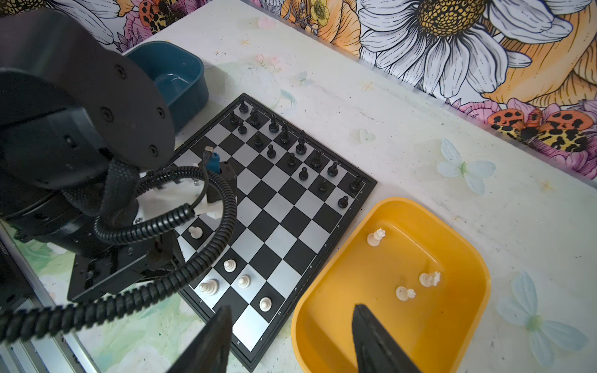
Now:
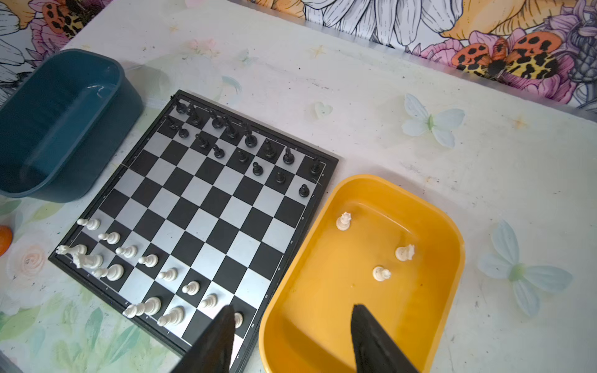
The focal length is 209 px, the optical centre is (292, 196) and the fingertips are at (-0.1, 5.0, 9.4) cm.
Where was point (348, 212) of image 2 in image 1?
[383, 230]
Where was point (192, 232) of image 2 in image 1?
[237, 216]
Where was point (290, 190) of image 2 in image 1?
[330, 199]
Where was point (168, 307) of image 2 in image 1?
[205, 278]
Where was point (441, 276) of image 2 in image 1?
[463, 308]
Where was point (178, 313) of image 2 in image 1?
[214, 285]
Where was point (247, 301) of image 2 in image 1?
[278, 289]
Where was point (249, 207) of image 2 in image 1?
[290, 206]
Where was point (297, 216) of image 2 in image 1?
[333, 223]
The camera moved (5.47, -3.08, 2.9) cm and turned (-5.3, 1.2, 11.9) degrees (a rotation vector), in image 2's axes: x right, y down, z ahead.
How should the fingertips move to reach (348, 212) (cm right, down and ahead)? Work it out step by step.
Match in image 1: (383, 230)
Lens distortion: small
With the camera's turn undone = (383, 230) rotated by (5.3, -1.2, -11.9) degrees = (380, 192)
Parallax in x = 380 - 348 = 32 px
Pixels from centre = 380 - 292 = 88 px
Depth = (focal length * move right - pixels from centre * move ahead) / parallax = (209 * 5.47 - 88 * 2.9) / 32 = (1143.23 - 255.2) / 32 = 888.03 / 32 = 27.8 cm
Right of the camera = (x - centre x) * depth / focal length = (348 - 292) * 27.8 / 209 = 7.4 cm
Down from the camera = (y - centre y) * depth / focal length = (212 - 196) * 27.8 / 209 = 2.1 cm
From the fingertips = (right, down, depth) - fingertips = (7.4, 2.1, 27.8) - (-0.1, 5.0, 9.4) = (7.5, -2.9, 18.4) cm
Between the fingers? no
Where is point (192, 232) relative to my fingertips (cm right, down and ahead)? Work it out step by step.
Match in image 1: (237, 216)
Lens distortion: small
With the camera's turn undone = (237, 216) rotated by (5.3, -1.2, -11.9) degrees = (236, 208)
Parallax in x = 236 - 192 = 44 px
Pixels from centre = 236 - 292 = -56 px
Depth = (focal length * move right - pixels from centre * move ahead) / parallax = (209 * 5.47 - (-56) * 2.9) / 44 = (1143.23 - (-162.4)) / 44 = 1305.63 / 44 = 29.7 cm
Right of the camera ≈ -14.2 cm
Down from the camera ≈ 4.7 cm
From the fingertips = (right, down, depth) - fingertips = (-14.2, 4.7, 29.7) - (-0.1, 5.0, 9.4) = (-14.1, -0.3, 20.3) cm
Between the fingers? no
